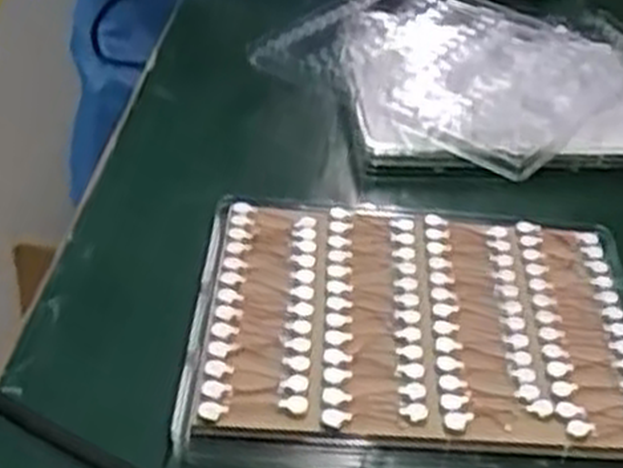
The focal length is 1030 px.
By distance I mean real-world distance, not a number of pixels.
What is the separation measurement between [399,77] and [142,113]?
168 millimetres

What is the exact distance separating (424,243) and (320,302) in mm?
71

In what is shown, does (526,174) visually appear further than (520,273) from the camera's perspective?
Yes

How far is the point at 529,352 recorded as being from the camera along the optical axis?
1.553 feet

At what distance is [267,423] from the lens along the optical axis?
434 millimetres

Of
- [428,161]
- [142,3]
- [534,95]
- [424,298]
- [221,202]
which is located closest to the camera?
[424,298]

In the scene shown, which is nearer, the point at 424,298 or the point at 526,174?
the point at 424,298

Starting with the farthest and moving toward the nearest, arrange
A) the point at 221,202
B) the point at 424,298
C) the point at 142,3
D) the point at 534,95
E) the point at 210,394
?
1. the point at 142,3
2. the point at 534,95
3. the point at 221,202
4. the point at 424,298
5. the point at 210,394

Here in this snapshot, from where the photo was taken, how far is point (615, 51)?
71.0 cm

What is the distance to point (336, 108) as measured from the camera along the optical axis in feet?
2.122

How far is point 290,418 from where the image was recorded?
43.5 centimetres

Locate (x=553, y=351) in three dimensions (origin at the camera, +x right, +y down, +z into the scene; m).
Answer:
(0.112, 0.055, 0.473)

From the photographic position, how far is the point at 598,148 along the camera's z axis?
2.049ft

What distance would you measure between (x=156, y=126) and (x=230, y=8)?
0.255 meters

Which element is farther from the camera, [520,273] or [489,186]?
[489,186]

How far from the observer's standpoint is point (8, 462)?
0.429 metres

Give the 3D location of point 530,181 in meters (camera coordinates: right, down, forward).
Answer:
(0.128, -0.030, 0.590)

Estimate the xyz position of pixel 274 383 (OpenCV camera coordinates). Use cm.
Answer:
(-1.5, 6.4, 44.7)

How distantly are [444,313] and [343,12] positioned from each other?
306 mm

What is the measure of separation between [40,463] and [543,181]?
322mm

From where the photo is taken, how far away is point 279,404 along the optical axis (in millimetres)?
438

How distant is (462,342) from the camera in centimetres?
47.5

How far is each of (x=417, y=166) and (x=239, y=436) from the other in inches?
9.27
